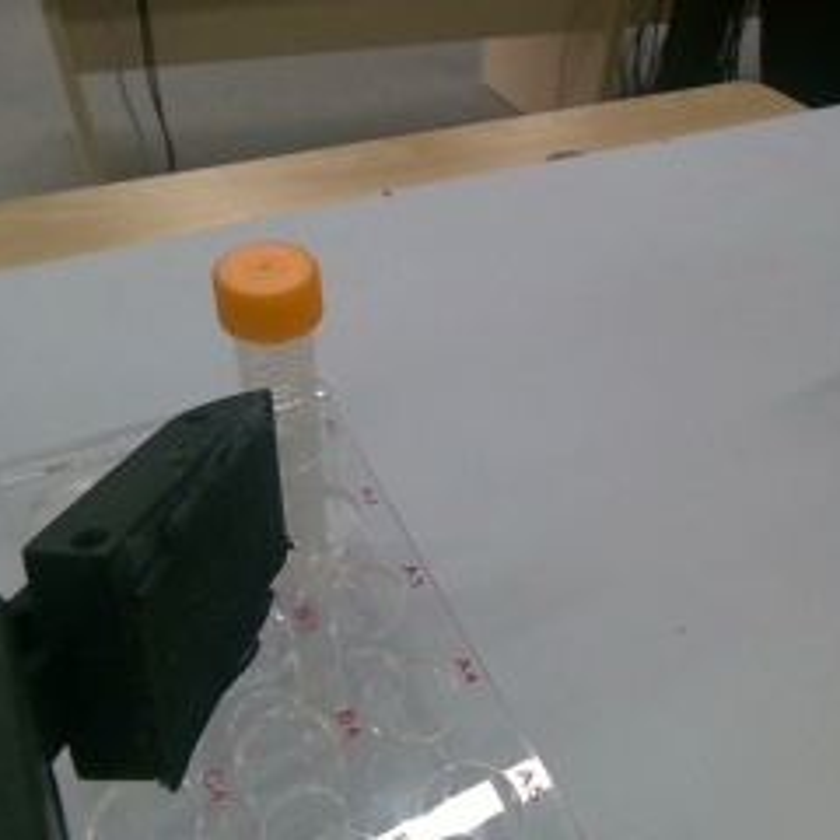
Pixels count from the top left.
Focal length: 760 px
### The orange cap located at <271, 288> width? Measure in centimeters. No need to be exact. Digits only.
2

